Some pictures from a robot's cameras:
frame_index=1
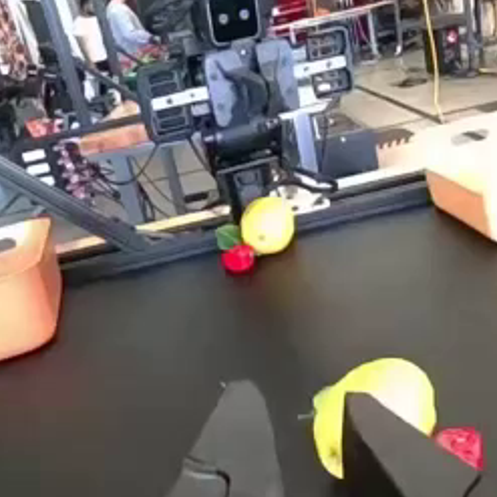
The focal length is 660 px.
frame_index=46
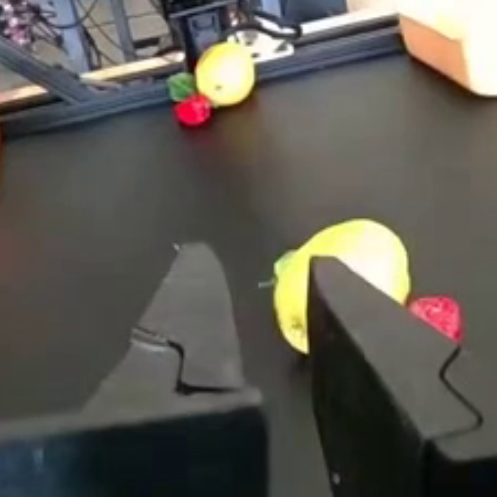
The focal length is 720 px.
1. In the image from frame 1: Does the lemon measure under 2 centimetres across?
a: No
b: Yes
a
